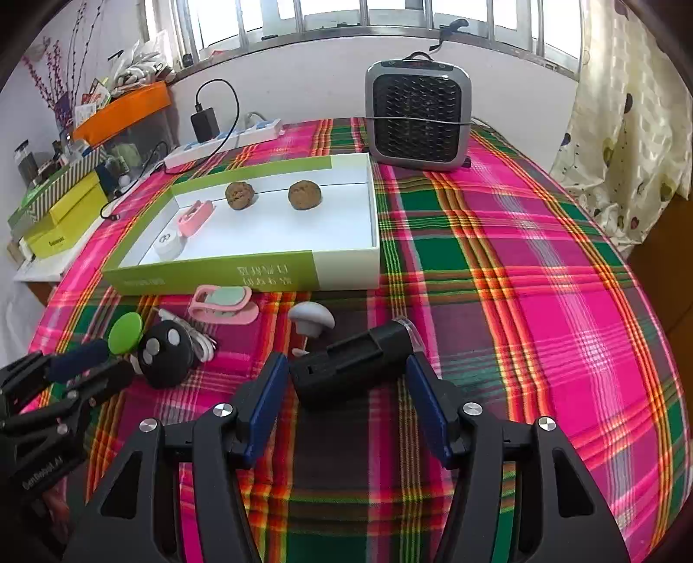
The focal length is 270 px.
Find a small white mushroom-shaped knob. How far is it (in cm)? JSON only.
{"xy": [311, 317], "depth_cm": 13.7}
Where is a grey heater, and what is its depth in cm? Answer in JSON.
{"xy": [417, 100], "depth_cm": 21.5}
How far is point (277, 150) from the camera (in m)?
0.37
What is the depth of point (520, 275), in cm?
16.9
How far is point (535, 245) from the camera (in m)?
0.19
